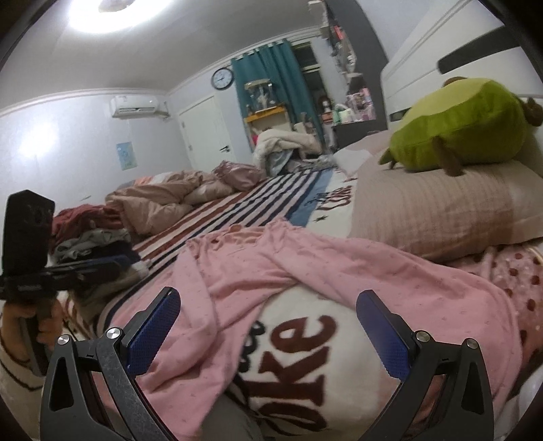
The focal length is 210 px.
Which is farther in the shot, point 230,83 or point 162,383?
point 230,83

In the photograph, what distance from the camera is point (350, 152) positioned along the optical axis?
1019 millimetres

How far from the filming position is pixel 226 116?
3.05 metres

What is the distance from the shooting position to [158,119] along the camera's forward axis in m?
2.89

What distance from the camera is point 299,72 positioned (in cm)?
232.3

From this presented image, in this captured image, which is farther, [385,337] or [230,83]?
[230,83]

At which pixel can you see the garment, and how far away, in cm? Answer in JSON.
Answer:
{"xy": [339, 268], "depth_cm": 25.9}

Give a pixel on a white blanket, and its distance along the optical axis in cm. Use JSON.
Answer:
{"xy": [299, 343], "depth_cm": 20.0}

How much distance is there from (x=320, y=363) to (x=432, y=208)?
23.1 cm

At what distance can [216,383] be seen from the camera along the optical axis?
0.538 ft

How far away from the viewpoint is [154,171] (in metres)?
2.85

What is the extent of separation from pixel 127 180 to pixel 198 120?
1682 millimetres

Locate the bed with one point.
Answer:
(238,210)

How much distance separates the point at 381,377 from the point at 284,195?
82.8cm

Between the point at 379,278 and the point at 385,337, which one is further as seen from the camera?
the point at 379,278

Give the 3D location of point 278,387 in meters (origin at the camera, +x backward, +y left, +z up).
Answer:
(-0.166, -0.011, -0.156)

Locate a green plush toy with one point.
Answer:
(465, 126)

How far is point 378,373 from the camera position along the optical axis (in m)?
0.13

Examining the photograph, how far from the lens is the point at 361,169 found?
2.191ft

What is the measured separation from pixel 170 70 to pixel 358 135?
3103mm

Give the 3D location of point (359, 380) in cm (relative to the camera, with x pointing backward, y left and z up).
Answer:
(-13.7, -8.2, -13.3)

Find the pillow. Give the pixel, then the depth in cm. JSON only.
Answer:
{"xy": [434, 210], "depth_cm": 20.4}
